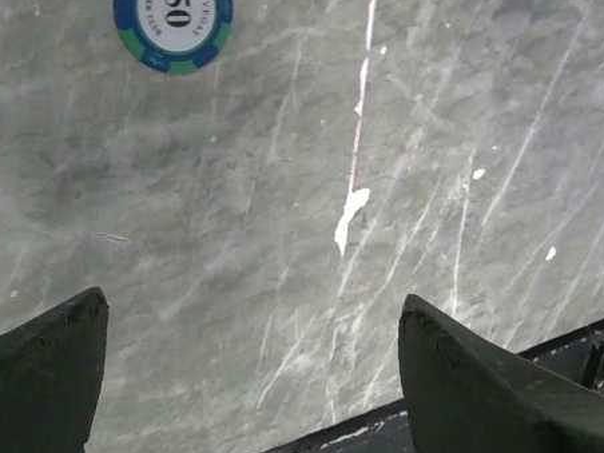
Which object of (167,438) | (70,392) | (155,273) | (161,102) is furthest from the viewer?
(167,438)

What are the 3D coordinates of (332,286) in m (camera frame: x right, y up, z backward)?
(0.014, -0.028, -0.271)

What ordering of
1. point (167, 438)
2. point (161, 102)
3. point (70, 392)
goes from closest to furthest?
point (70, 392), point (161, 102), point (167, 438)

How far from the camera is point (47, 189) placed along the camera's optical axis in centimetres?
18.2

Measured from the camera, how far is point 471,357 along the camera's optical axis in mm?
101

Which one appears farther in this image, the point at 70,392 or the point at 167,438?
the point at 167,438

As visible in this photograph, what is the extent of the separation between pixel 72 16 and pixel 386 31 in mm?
123

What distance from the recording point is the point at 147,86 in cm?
18.8

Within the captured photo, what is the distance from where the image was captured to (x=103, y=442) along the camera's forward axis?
0.229m

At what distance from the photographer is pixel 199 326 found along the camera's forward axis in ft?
0.773

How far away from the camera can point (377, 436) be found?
335 millimetres

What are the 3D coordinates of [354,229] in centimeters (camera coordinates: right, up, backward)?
(2.4, -0.1, -26.6)

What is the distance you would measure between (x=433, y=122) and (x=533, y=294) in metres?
0.169

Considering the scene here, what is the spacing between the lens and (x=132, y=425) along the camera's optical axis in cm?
23.5

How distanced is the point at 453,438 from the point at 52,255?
0.472 ft

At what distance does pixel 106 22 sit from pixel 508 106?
0.204 meters

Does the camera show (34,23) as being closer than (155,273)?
Yes

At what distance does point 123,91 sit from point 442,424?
0.139 metres

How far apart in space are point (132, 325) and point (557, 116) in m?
0.250

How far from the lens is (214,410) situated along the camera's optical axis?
0.843 feet

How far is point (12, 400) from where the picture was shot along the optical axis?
0.300 ft

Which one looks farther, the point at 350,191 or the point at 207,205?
the point at 350,191

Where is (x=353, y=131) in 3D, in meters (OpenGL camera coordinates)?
(0.021, 0.040, -0.244)
